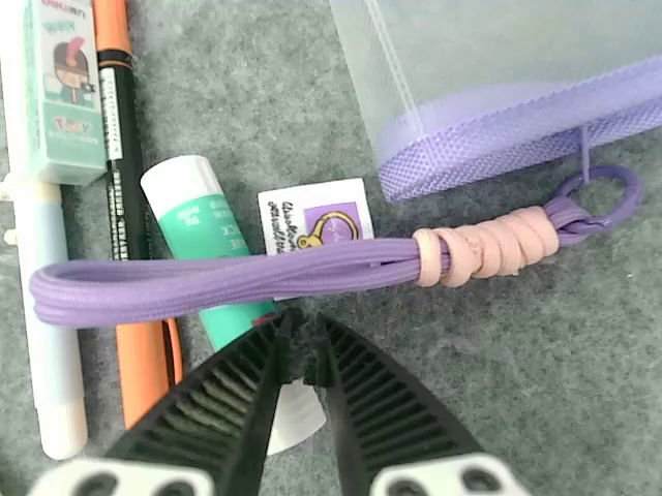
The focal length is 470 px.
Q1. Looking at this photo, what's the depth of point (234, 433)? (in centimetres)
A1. 8.8 centimetres.

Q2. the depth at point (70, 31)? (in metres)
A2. 0.142 metres.

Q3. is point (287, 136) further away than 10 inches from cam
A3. No.

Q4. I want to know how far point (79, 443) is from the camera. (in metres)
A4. 0.131 metres.

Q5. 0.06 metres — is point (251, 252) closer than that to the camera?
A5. No.

